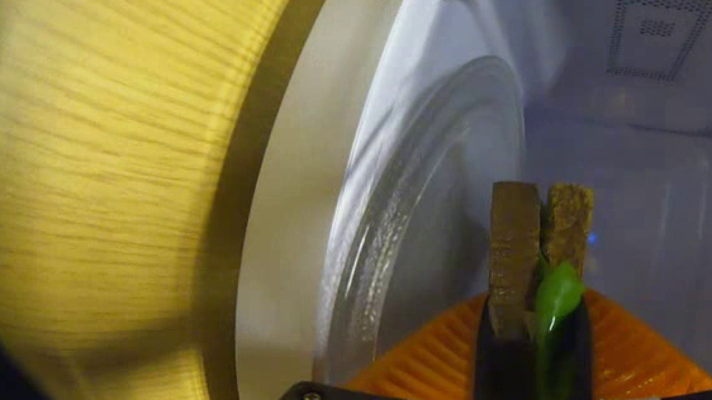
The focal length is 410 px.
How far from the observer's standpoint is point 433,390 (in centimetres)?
9.2

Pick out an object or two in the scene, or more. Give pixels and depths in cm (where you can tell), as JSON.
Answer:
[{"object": "green leaf", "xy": [554, 320], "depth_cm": 11.2}, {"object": "glass turntable", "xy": [423, 205]}, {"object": "wooden tabletop", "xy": [118, 142]}, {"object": "sandwich", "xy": [539, 238]}, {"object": "microwave", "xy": [677, 79]}]

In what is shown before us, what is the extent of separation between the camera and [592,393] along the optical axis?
0.245 ft

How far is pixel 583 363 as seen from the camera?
0.087 meters

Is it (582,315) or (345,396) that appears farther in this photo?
(582,315)

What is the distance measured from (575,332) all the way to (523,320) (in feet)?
0.056

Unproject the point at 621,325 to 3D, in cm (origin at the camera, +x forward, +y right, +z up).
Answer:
(9.9, 7.2, -4.6)

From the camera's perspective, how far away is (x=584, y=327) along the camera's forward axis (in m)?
0.103

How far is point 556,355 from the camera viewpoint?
109mm

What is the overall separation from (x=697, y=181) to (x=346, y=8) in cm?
28.5

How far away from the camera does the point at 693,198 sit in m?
0.232

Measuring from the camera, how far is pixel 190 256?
0.468 ft

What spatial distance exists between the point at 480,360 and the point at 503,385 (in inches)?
0.80

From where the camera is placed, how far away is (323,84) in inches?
4.76

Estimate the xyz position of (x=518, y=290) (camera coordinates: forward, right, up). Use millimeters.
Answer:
(121, 48, -34)

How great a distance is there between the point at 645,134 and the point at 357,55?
0.836ft

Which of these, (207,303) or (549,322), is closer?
(549,322)

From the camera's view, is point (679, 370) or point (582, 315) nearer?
point (679, 370)
